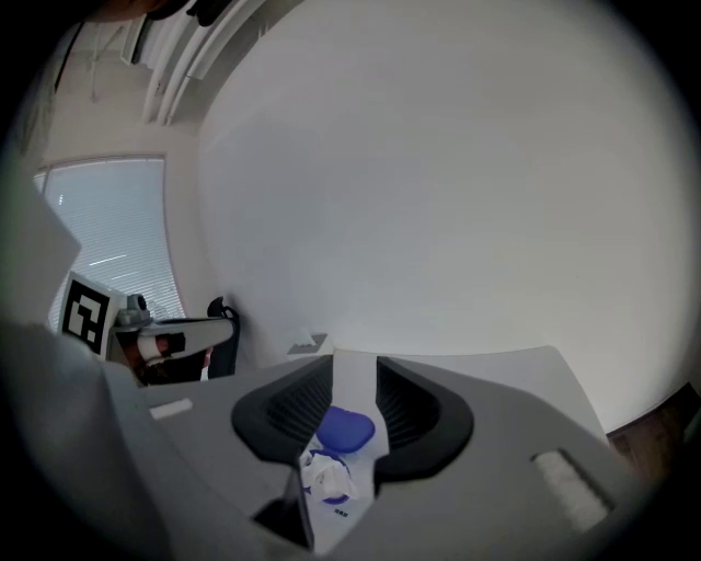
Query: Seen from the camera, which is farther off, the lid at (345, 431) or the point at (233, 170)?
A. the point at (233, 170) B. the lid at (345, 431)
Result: A.
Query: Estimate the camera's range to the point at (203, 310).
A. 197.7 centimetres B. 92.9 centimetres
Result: B.
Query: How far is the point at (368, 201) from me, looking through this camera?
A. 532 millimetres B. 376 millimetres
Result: B.
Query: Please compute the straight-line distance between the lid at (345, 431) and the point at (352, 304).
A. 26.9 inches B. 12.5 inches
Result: B.
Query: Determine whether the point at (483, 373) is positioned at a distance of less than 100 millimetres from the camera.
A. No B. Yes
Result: A.
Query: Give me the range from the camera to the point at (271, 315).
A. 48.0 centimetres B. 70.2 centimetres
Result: B.
